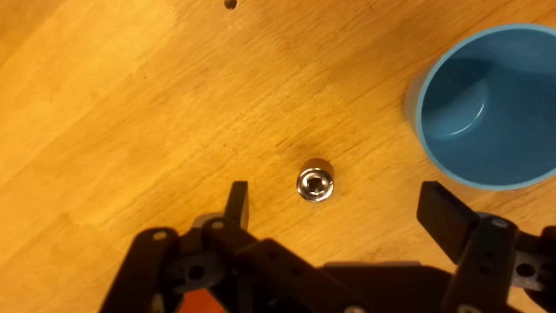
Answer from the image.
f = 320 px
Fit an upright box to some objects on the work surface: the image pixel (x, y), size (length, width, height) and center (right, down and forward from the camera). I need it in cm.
- silver metal socket: [315, 184]; [2.7, 2.5, 2.8]; [3.0, 1.7, 24.4] cm

